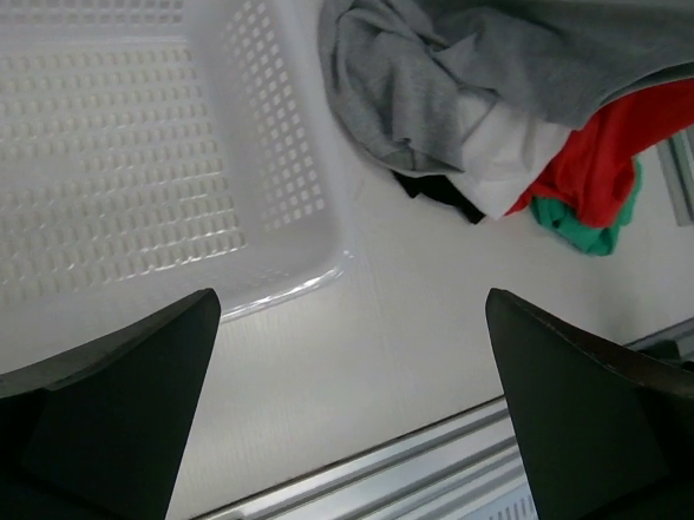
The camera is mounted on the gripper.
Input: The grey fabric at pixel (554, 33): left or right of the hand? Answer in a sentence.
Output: In this image, the grey fabric at pixel (554, 33) sits on the gripper's right.
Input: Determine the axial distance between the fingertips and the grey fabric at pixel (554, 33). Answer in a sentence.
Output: The grey fabric at pixel (554, 33) lies ahead of the gripper tips, along the gripper axis, by 12.2 in.
